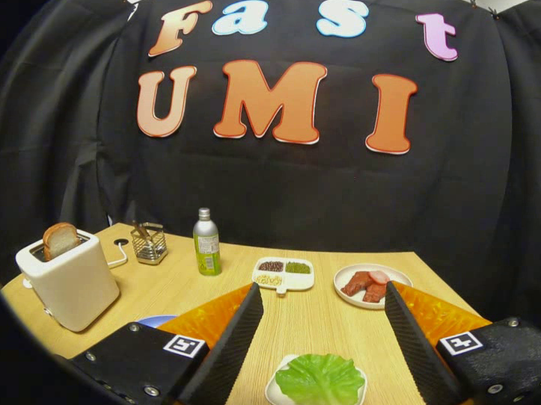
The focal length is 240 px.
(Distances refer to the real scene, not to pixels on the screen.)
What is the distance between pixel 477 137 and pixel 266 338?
3.081 feet

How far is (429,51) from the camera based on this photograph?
0.565 meters

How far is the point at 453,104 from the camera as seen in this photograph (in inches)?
23.92

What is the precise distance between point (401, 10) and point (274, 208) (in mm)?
994

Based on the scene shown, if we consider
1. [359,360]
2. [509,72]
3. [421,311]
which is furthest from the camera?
[509,72]

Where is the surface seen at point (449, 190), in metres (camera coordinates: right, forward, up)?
(0.614, 0.687, 0.041)

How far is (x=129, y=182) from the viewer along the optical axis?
3.284ft

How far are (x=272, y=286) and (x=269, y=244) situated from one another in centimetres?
33.4

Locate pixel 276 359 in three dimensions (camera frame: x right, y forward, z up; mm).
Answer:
(-10, 343, -311)

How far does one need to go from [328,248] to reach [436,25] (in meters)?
1.084

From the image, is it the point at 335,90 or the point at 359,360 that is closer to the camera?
the point at 359,360

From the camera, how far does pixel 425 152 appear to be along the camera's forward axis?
0.682m

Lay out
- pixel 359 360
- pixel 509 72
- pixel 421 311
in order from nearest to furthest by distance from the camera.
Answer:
pixel 421 311 < pixel 359 360 < pixel 509 72

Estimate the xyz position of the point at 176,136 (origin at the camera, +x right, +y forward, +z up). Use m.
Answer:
(-0.368, 0.851, 0.273)

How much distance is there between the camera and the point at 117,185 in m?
0.991

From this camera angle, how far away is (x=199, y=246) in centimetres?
58.4

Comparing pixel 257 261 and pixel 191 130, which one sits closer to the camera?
pixel 257 261

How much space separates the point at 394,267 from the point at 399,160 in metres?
0.402

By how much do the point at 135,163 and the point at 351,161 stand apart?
2.871 feet

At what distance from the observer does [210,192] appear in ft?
2.889

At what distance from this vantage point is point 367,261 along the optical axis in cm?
69.9

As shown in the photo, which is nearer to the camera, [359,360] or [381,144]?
[359,360]

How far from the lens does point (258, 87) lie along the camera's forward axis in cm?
72.9
